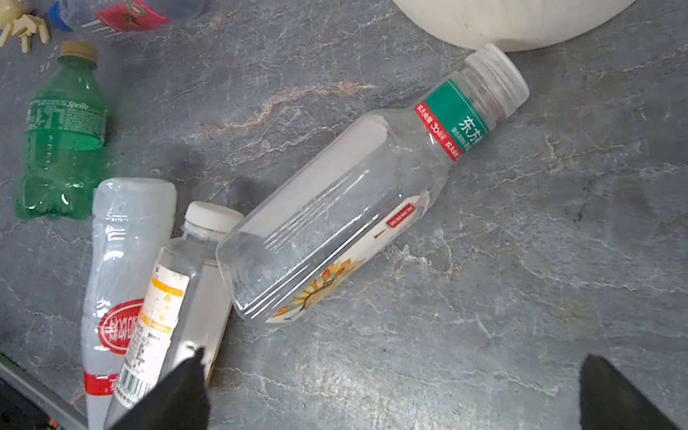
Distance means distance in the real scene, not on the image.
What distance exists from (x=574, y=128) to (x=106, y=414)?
371 millimetres

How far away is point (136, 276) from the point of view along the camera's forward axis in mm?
345

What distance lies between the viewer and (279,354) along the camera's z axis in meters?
0.33

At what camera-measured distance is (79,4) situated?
403mm

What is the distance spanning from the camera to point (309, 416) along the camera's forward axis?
317mm

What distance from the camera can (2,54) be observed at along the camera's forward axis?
0.59 metres

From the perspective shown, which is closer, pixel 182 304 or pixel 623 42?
pixel 623 42

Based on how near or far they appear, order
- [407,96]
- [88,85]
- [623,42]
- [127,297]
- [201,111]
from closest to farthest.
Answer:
[623,42] < [407,96] < [127,297] < [201,111] < [88,85]

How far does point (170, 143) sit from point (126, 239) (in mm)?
104

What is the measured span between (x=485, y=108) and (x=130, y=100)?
1.214 feet

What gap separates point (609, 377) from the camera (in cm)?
8.4

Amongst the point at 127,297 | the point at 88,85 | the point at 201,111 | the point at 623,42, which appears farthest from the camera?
the point at 88,85

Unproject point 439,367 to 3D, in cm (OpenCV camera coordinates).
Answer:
(6.0, 8.4, 27.5)

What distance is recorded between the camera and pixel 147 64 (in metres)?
0.44

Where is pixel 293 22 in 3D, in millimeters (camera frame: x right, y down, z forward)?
(-42, -154, 353)

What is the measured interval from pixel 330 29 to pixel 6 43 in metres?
0.50

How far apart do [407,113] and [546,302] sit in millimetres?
129

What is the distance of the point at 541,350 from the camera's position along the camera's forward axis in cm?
24.6

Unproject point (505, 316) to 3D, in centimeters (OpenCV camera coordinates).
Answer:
(9.6, 5.4, 25.7)

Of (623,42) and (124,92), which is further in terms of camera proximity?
(124,92)

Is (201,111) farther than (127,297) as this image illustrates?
Yes

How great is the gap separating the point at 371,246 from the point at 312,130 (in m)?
0.12

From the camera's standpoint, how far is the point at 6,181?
54.3 centimetres
